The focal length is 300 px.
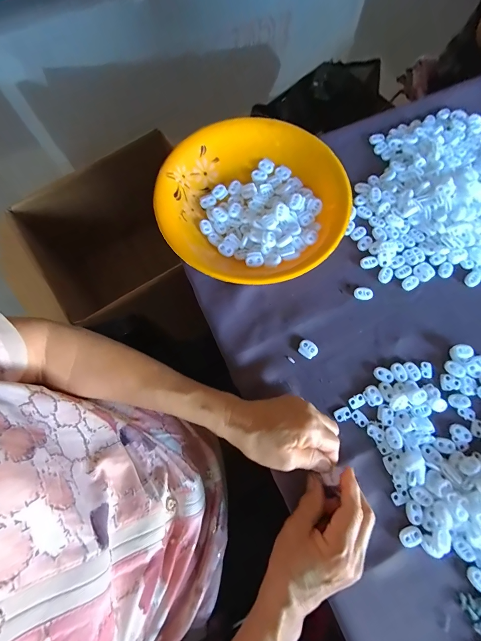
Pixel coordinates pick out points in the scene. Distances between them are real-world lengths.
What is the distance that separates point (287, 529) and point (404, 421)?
16.9 cm

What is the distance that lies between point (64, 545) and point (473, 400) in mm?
413

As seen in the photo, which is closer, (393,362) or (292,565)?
(292,565)

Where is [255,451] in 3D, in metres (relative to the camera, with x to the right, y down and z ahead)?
(0.014, 0.122, 0.280)

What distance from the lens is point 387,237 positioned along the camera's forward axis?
0.40 m

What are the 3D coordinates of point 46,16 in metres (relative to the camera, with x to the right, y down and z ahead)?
(-0.994, -1.557, 1.539)

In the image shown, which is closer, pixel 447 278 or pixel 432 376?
pixel 432 376

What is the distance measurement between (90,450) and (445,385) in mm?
376

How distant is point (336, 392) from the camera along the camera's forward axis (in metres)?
0.35

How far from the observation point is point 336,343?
0.36 m

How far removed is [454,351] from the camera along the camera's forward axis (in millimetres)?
354

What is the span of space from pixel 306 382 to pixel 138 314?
15.80 inches

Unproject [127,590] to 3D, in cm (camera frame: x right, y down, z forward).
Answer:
(-8.5, 20.2, 22.5)

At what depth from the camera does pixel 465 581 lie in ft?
0.97

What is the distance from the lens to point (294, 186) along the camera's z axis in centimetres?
41.6

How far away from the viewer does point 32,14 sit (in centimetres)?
151.5

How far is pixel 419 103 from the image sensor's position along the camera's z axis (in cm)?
48.0

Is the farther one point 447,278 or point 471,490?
point 447,278

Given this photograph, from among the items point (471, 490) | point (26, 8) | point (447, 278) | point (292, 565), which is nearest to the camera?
point (292, 565)

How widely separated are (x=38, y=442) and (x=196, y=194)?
13.46 inches

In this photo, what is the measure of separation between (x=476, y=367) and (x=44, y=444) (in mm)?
434

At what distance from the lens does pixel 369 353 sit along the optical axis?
36.0 centimetres

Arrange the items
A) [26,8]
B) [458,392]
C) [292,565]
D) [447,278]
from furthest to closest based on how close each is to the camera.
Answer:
[26,8] > [447,278] > [458,392] > [292,565]
